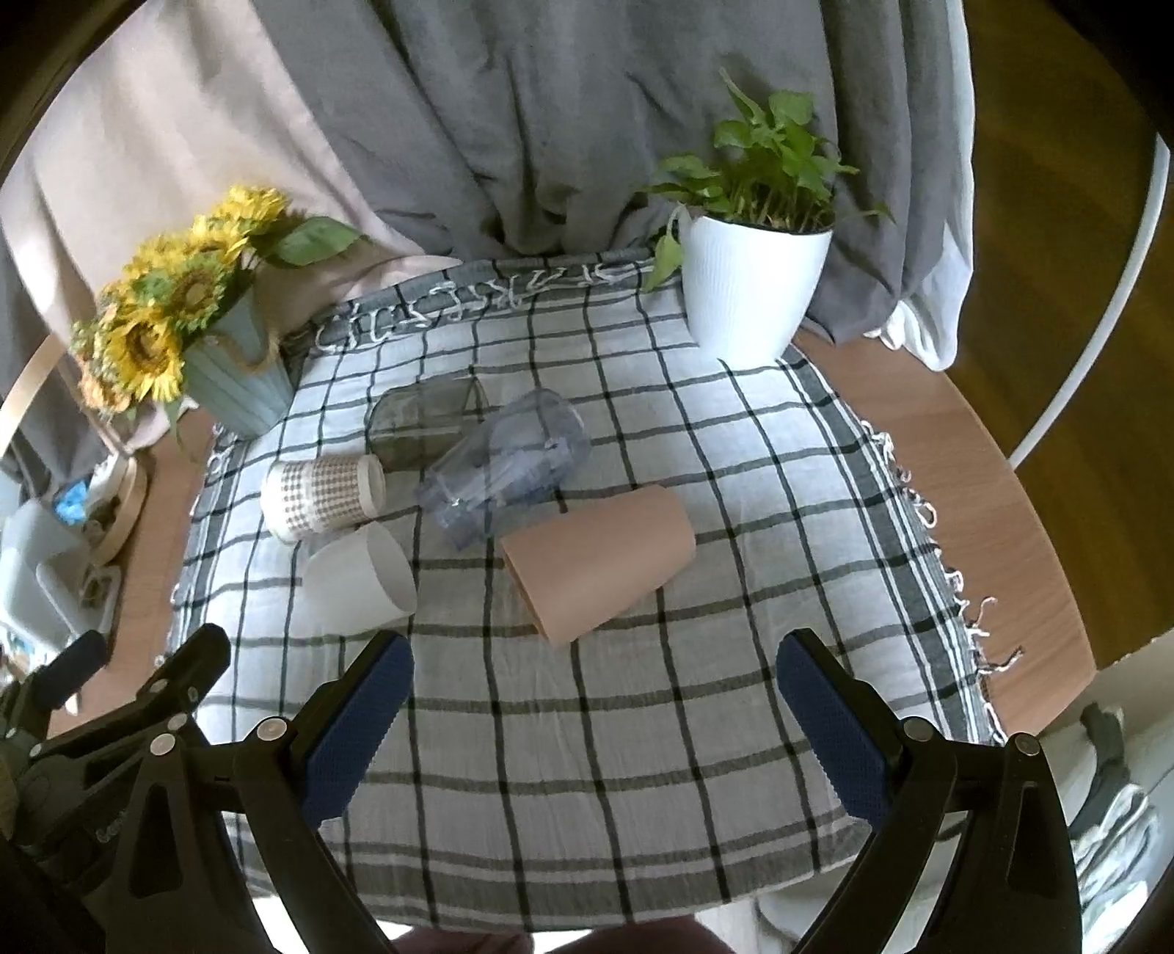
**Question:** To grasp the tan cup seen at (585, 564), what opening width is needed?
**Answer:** 2.6 inches

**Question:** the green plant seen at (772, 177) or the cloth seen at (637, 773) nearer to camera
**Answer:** the cloth

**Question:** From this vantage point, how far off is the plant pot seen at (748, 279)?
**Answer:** 13.1 inches

